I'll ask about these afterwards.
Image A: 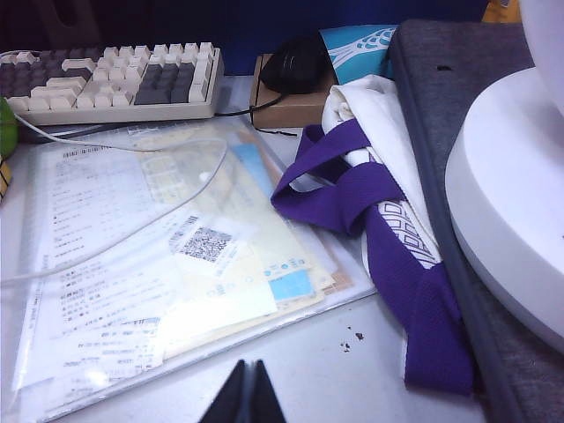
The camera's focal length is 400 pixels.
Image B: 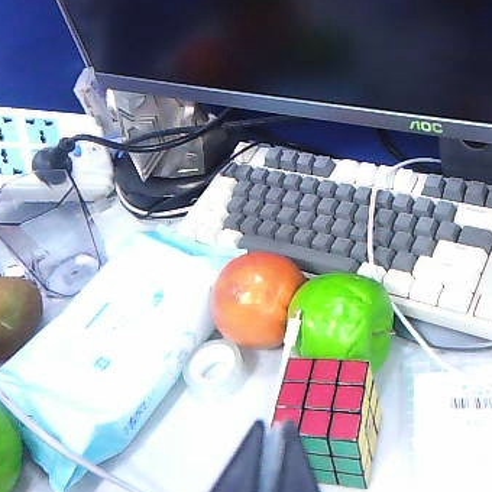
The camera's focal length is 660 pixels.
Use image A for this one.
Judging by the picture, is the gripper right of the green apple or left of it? Right
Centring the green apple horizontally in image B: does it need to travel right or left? Left
